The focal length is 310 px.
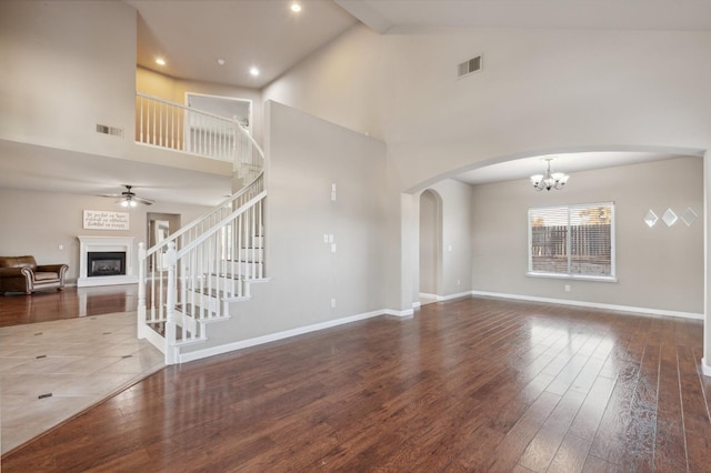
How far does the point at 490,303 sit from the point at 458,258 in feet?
4.44

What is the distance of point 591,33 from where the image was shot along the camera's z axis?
3523 mm

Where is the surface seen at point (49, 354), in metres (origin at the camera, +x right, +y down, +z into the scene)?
(-3.36, 1.30, 3.43)

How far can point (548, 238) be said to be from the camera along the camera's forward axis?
7.00m

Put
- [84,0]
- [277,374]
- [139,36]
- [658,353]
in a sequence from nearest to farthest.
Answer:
[277,374] → [658,353] → [84,0] → [139,36]

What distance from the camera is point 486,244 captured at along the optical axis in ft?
26.2

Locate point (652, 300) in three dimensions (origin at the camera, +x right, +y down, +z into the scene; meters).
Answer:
(5.49, 1.18, 5.77)

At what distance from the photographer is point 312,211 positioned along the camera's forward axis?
4527 millimetres

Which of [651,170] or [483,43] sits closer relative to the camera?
[483,43]

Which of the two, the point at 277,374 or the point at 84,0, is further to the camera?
the point at 84,0

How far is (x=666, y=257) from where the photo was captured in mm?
5617

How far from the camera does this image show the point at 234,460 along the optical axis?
69.4 inches

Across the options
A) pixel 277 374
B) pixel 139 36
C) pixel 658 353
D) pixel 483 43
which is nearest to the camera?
pixel 277 374

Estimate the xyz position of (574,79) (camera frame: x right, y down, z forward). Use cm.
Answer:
(259, -186, 369)

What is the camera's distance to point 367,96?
6.05m

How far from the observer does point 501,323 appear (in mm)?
4988

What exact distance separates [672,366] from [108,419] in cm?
513

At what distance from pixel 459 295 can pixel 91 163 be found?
27.0 feet

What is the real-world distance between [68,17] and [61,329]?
5265mm

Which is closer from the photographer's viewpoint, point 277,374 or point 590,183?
point 277,374

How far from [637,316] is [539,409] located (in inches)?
187

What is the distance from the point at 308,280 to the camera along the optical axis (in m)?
4.45

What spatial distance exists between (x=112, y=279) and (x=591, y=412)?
11704mm
